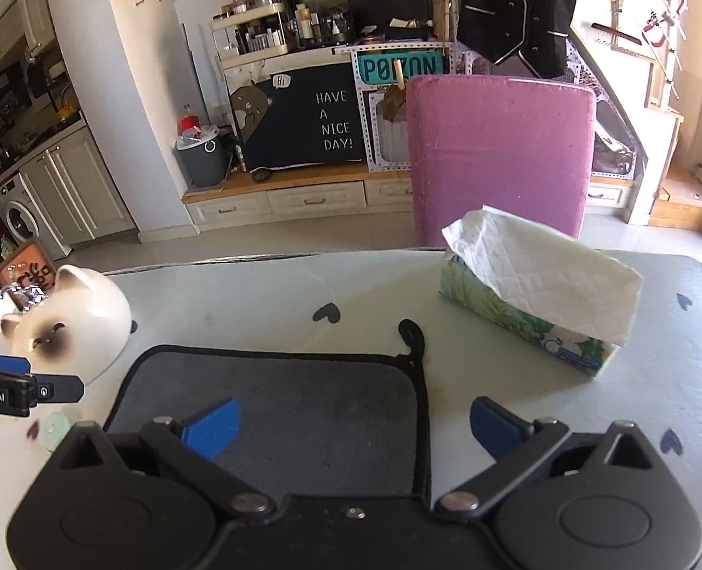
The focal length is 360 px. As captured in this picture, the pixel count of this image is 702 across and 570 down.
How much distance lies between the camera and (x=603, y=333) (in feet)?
0.665

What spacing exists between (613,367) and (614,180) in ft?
5.623

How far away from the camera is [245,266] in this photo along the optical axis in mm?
424

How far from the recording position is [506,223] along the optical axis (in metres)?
0.278

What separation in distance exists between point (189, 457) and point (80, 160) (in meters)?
2.338

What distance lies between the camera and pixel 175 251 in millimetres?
1831

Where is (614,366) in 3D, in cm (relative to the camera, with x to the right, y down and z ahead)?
(23.9, 6.9, 25.3)

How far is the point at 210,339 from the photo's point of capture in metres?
0.348

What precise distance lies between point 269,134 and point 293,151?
0.145 m

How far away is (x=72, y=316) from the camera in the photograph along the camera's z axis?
294mm

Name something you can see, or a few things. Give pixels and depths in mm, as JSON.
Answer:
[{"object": "tissue pack", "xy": [537, 291], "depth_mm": 245}]

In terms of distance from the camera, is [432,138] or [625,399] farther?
[432,138]

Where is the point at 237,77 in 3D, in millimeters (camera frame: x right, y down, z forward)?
(-515, -952, 1372)

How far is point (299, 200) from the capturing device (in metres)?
1.713

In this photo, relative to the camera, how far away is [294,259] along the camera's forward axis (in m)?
0.418

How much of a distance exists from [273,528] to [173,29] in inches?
88.53

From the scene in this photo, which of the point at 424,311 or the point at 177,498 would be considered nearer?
the point at 177,498

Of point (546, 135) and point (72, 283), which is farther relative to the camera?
point (546, 135)
